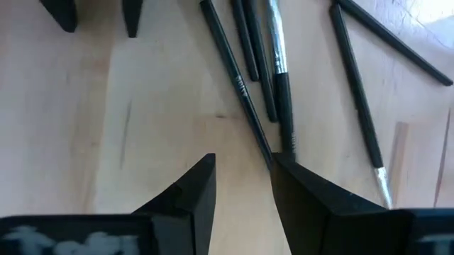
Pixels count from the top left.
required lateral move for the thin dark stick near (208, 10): left
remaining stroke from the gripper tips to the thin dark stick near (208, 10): 3.6 centimetres
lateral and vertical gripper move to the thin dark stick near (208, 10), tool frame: left 1.9 centimetres; up 7.0 centimetres
